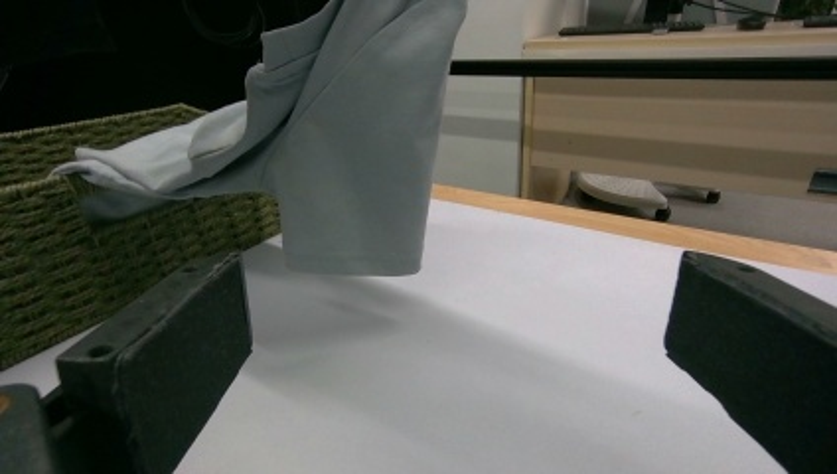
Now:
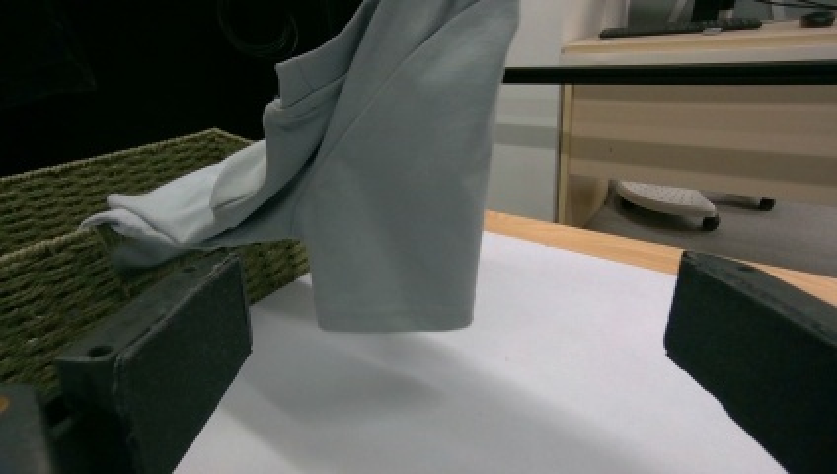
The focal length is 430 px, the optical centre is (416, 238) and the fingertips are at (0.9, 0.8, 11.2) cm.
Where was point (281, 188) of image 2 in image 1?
[255, 145]
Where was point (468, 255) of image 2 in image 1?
[419, 209]
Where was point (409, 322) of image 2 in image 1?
[367, 267]
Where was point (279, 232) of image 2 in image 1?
[251, 184]
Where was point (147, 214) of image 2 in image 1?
[118, 164]
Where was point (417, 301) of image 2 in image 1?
[374, 248]
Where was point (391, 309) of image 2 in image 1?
[351, 254]
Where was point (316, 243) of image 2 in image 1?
[286, 194]
